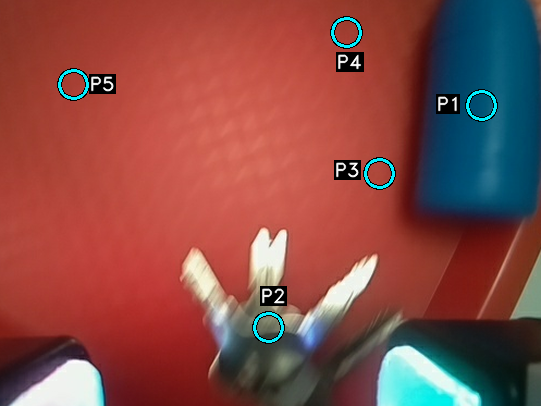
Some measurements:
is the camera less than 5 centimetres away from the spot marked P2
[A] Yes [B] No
B

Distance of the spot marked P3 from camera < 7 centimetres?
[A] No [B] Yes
A

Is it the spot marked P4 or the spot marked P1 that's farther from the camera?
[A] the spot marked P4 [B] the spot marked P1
A

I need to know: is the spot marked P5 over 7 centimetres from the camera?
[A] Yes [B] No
A

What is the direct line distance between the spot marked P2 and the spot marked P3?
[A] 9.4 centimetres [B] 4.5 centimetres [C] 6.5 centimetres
C

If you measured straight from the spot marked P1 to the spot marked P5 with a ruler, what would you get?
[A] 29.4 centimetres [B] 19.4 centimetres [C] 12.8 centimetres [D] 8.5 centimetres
C

